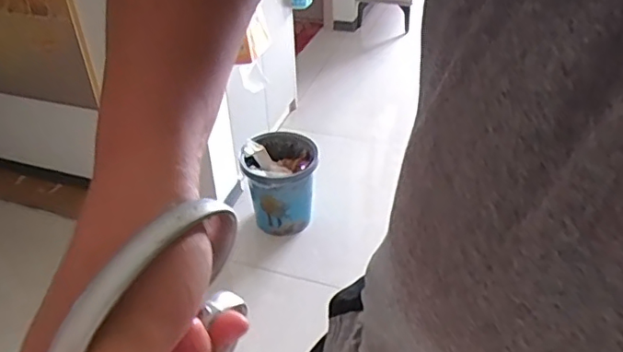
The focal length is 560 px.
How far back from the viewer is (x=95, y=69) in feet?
5.86

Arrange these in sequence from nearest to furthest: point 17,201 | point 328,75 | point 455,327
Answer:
point 455,327, point 17,201, point 328,75

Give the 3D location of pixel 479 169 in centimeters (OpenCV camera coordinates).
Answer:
(6.2, -0.2, 21.0)

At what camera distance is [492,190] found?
20.5 cm

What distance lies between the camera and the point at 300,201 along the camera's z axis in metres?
1.81

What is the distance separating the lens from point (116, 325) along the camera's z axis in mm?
166

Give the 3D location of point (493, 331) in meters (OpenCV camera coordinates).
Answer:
(0.065, 0.055, 0.203)

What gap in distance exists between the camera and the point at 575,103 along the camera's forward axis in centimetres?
18.7

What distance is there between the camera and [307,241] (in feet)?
6.16

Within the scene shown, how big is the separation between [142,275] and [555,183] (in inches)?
5.39

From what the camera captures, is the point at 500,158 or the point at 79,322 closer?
the point at 79,322

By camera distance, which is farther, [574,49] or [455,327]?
[455,327]

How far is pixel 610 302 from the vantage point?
0.610 ft

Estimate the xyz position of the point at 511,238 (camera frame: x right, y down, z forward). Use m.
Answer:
(0.069, 0.021, 0.198)

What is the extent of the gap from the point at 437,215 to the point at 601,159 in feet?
0.22

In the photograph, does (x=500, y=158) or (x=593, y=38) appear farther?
(x=500, y=158)

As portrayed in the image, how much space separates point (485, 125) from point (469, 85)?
0.83 inches

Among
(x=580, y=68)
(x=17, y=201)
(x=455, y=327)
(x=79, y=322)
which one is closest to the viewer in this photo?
(x=79, y=322)

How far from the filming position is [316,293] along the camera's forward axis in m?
1.86

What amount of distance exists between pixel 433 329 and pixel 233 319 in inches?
3.18

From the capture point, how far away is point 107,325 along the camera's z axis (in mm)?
165

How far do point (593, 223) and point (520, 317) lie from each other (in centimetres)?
4.0
